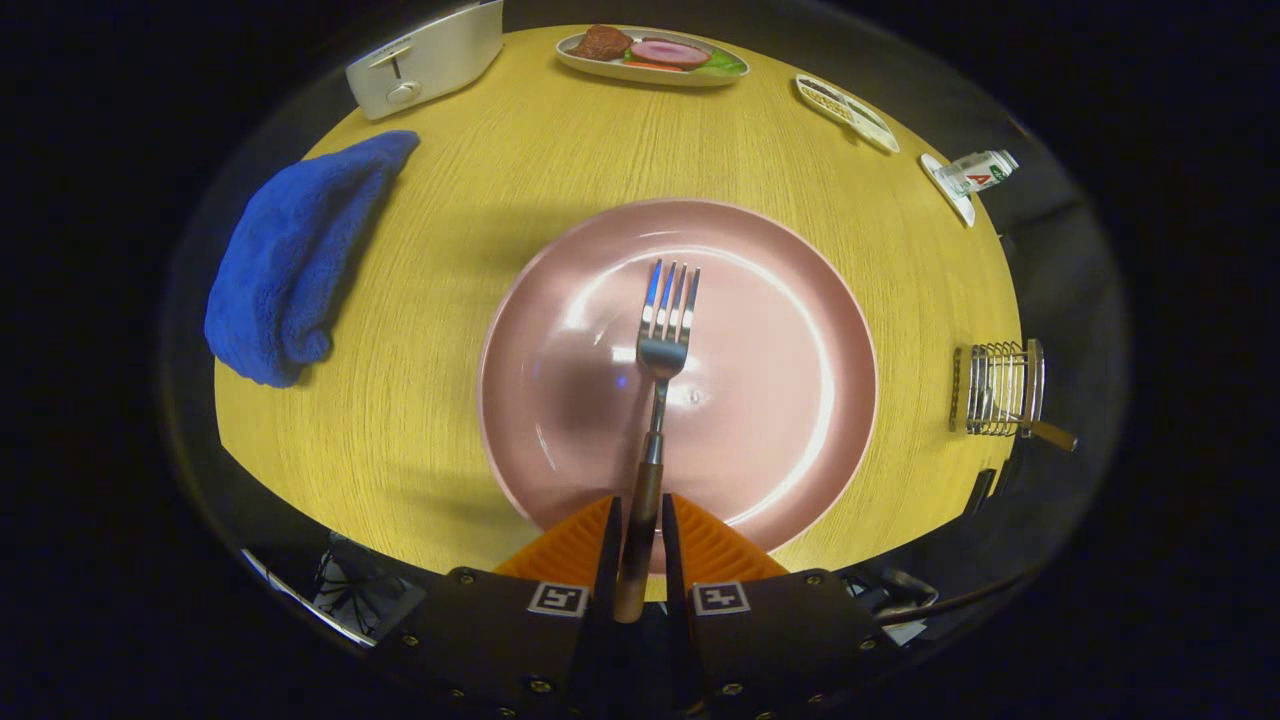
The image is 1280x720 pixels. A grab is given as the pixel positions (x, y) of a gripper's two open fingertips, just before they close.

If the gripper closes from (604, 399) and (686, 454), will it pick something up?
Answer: Yes

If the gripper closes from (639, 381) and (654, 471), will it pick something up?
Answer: No

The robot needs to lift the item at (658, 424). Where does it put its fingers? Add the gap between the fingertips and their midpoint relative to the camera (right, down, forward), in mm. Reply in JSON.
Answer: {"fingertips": [[610, 422], [691, 423]], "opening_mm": 40, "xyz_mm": [1, 28, 155]}

